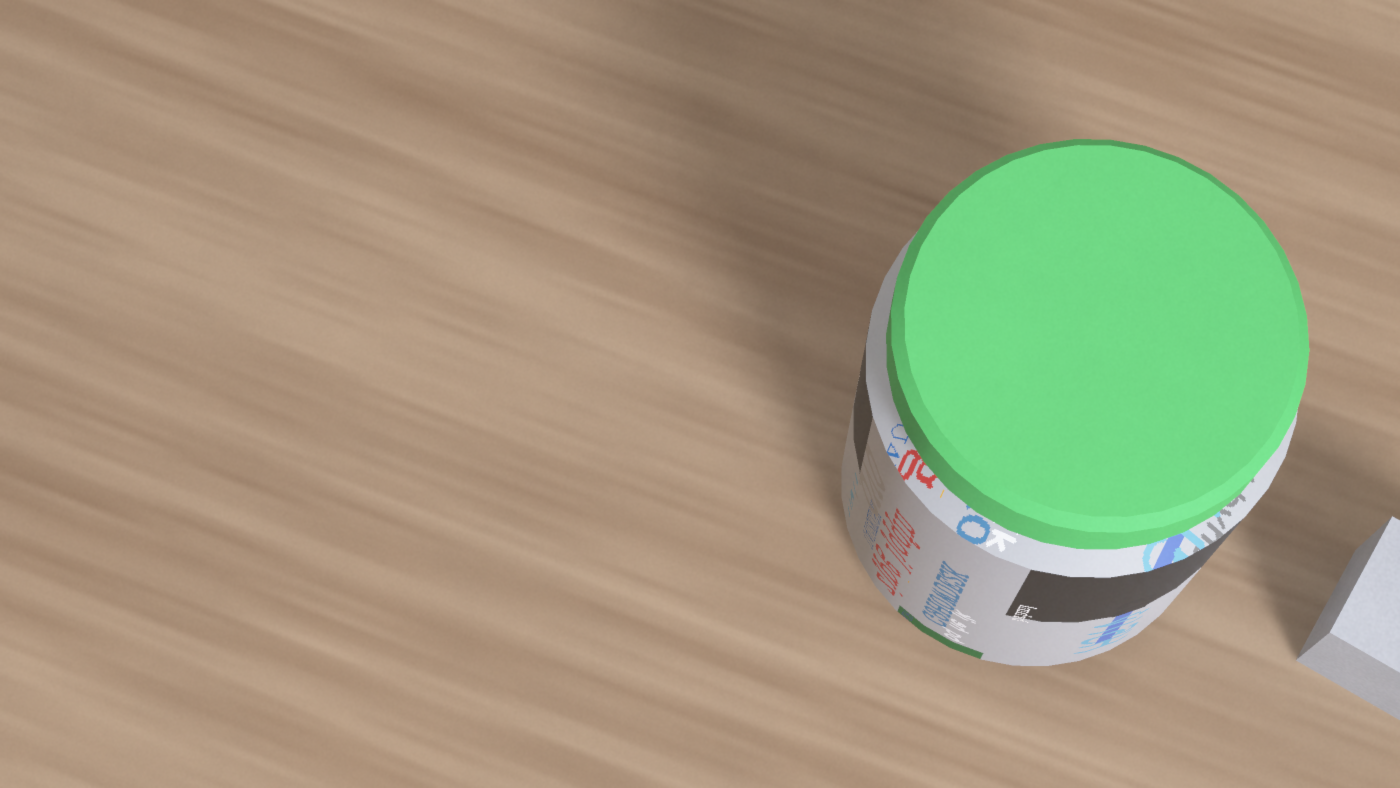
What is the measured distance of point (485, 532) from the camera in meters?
0.46

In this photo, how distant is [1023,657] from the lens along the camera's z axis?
1.448ft

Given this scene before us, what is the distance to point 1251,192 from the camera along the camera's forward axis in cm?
48.6

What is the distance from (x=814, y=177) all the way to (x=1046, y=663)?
0.11 meters

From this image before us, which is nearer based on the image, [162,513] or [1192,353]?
[1192,353]

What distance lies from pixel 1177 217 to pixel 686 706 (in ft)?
0.47

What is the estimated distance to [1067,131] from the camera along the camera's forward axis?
49.0 cm

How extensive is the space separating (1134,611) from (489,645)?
4.99 inches

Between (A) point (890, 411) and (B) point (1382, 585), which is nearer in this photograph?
(A) point (890, 411)

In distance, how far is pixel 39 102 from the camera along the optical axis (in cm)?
49.3

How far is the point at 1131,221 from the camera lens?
376 mm

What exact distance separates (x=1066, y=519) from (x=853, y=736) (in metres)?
0.10

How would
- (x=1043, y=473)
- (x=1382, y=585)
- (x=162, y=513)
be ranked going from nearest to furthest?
(x=1043, y=473) → (x=1382, y=585) → (x=162, y=513)

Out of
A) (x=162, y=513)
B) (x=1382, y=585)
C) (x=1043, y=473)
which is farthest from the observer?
(x=162, y=513)

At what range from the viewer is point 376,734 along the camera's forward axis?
451mm

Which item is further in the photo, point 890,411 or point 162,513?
point 162,513

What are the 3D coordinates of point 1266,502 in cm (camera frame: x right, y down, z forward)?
(11.4, 2.2, 46.5)

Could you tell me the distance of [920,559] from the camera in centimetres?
41.0

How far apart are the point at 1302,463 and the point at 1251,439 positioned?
10.9cm

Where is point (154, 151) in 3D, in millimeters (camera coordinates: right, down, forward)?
(-115, -51, 489)

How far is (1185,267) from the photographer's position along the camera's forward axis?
374mm

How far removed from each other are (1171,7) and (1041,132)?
1.63 inches

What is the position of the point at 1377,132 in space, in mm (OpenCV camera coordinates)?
(143, -55, 490)
